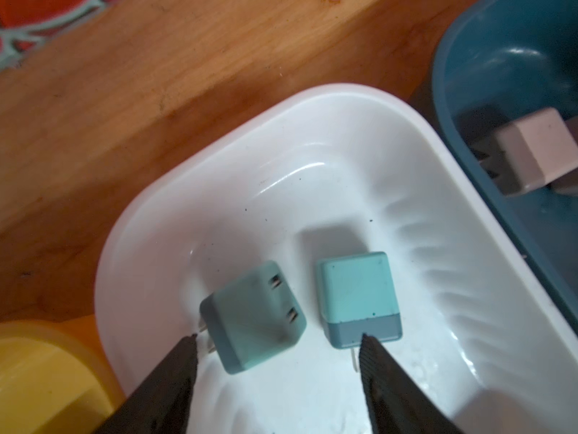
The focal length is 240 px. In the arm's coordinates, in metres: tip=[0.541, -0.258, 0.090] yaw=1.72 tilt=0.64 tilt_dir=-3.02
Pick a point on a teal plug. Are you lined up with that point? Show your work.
Teal plug: at (356, 297)
Spot straight below the gripper: (274, 324)
Offset right in the image ≈ 0.046 m
Offset up in the image ≈ 0.012 m
Image right, in the arm's axes = (cos(yaw), sin(yaw)) = (cos(1.72), sin(1.72)) = (-0.149, 0.989)
Image up, in the arm's axes = (-sin(yaw), cos(yaw)) = (-0.989, -0.149)
Move = offset right × image right + offset up × image up = 0.046 × (-0.149, 0.989) + 0.012 × (-0.989, -0.149) = (-0.019, 0.044) m
Goal = tip + move = (0.541, -0.258) + (-0.019, 0.044) = (0.522, -0.214) m
Distance to move = √((-0.019)² + 0.044²) = 0.048 m
Lined up (within 0.02 m)? 0.048 ≥ 0.02, so no
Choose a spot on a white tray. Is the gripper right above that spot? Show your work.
White tray: at (335, 177)
Spot straight below the gripper: (274, 324)
Offset right in the image ≈ 0.043 m
Offset up in the image ≈ 0.083 m
Image right, in the arm's axes = (cos(yaw), sin(yaw)) = (cos(1.72), sin(1.72)) = (-0.149, 0.989)
Image up, in the arm's axes = (-sin(yaw), cos(yaw)) = (-0.989, -0.149)
Move = offset right × image right + offset up × image up = 0.043 × (-0.149, 0.989) + 0.083 × (-0.989, -0.149) = (-0.088, 0.030) m
Goal = tip + move = (0.541, -0.258) + (-0.088, 0.030) = (0.453, -0.228) m
Distance to move = √((-0.088)² + 0.030²) = 0.093 m
Lined up (within 0.02 m)? 0.093 ≥ 0.02, so no
